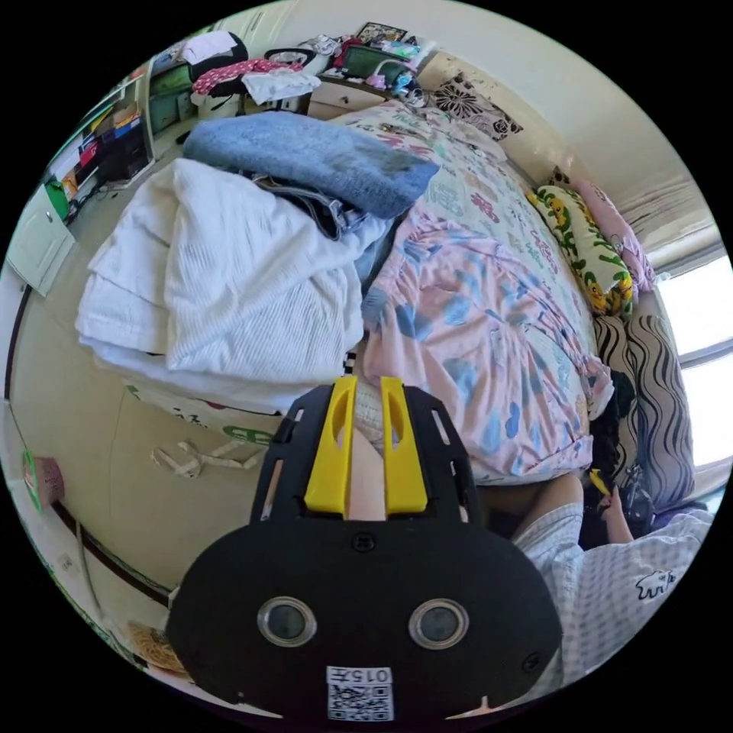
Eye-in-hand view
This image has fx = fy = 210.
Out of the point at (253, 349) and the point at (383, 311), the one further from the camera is the point at (383, 311).
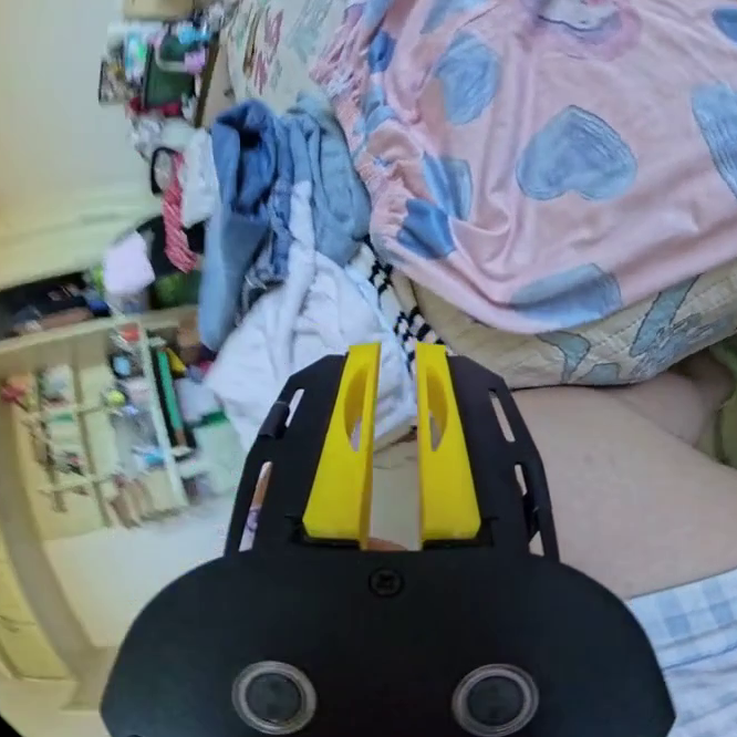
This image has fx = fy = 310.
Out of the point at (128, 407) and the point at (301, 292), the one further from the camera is the point at (128, 407).
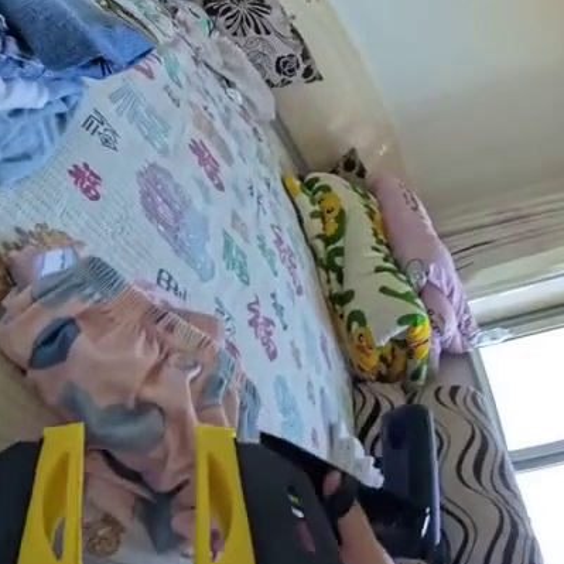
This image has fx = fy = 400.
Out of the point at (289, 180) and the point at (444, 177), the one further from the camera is the point at (444, 177).
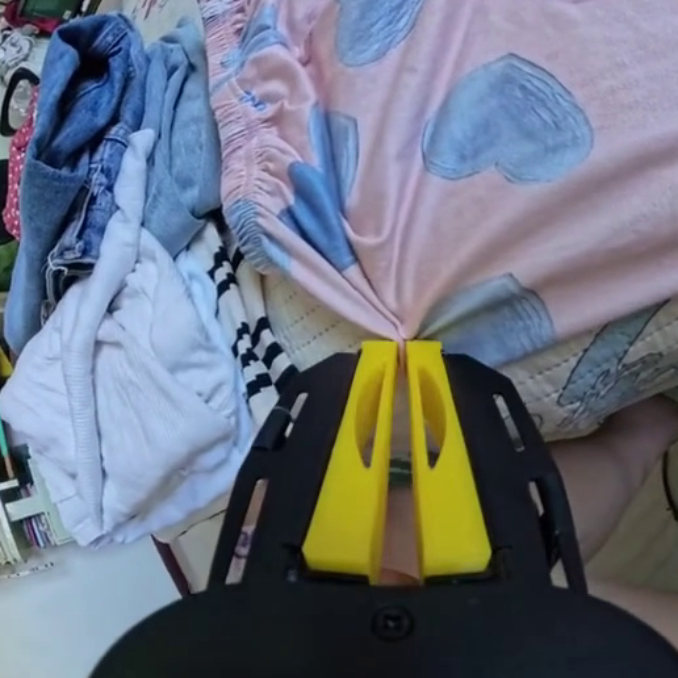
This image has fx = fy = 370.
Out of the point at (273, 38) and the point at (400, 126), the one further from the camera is the point at (273, 38).
